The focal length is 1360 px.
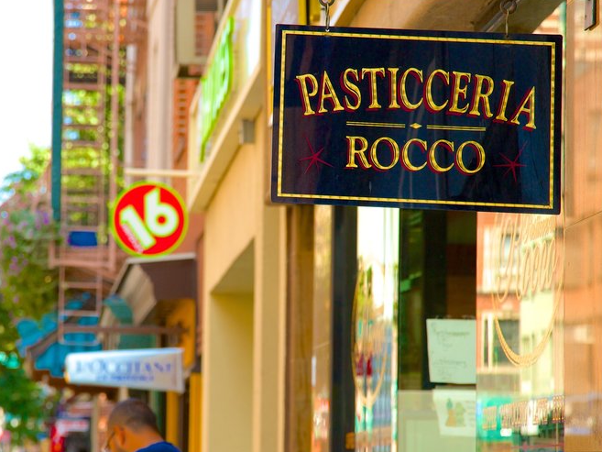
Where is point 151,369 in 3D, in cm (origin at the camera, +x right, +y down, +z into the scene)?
(-159, 152, 1442)

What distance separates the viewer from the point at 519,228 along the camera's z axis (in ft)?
18.3

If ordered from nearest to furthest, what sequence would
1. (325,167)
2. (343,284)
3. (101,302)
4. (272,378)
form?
(325,167) < (343,284) < (272,378) < (101,302)

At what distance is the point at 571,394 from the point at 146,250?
39.8 ft

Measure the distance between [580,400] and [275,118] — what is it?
1.39m

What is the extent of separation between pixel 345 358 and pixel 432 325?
1.16m

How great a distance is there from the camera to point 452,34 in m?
4.72

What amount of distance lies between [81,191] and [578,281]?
18.4m

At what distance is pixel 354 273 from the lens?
8096 mm

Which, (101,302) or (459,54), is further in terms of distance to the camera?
(101,302)

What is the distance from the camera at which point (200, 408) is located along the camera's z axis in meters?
17.5

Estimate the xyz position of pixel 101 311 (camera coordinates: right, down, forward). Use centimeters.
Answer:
(-357, 152, 2423)

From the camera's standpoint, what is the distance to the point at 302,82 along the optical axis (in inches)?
185

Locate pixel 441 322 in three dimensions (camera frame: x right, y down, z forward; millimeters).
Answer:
(718, 494, 7024)

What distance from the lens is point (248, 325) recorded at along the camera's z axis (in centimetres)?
1438

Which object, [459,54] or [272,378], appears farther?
[272,378]

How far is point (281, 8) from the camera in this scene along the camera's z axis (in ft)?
31.4

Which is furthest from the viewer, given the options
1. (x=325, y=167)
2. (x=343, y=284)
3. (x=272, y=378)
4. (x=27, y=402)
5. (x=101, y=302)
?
(x=27, y=402)

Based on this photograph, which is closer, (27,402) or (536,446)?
(536,446)

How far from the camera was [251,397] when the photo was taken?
14.0 metres

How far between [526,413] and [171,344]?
1574 centimetres

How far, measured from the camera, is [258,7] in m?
10.5

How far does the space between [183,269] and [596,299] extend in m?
12.9
